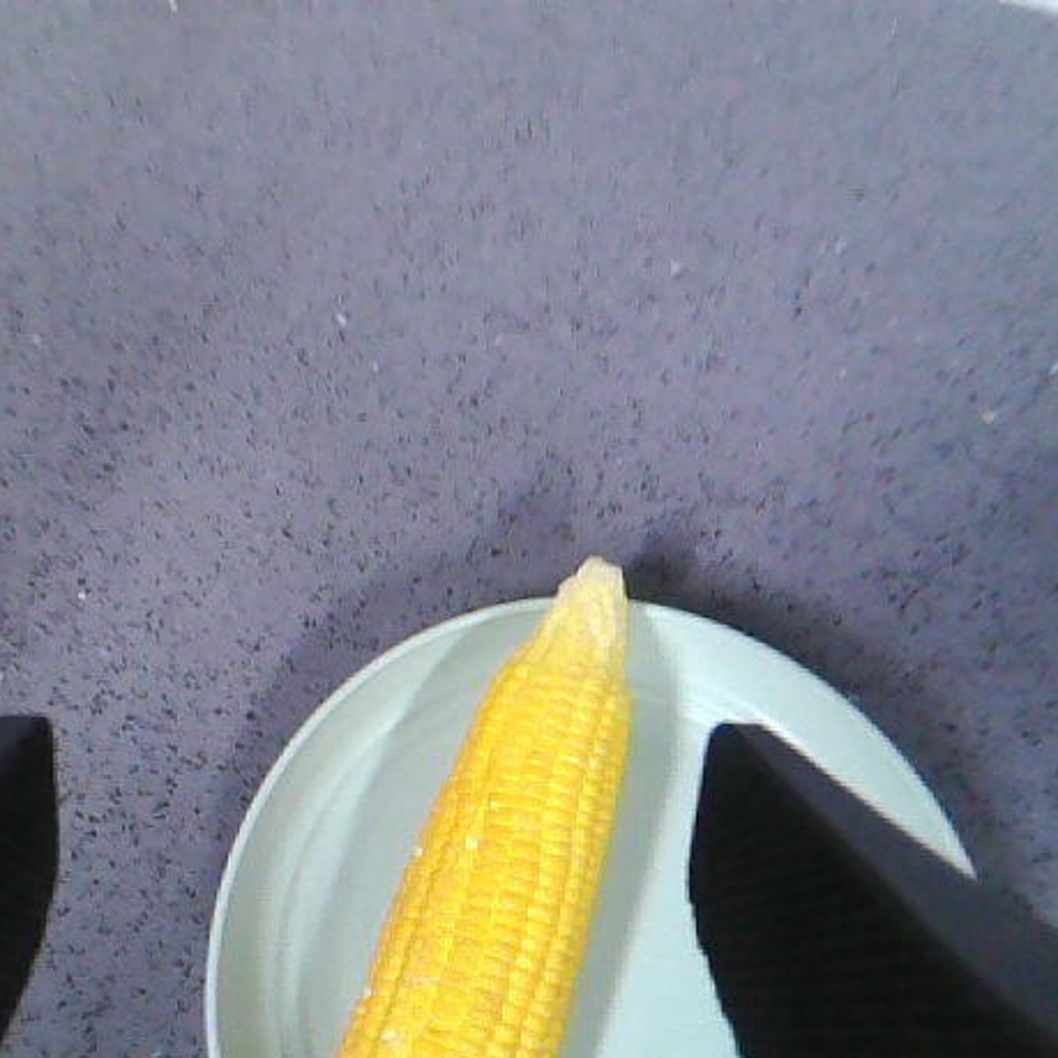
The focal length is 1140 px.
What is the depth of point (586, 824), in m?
0.277
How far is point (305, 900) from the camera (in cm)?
30.7
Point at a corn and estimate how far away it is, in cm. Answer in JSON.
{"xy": [464, 1008], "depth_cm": 25.7}
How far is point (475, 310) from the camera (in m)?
0.379
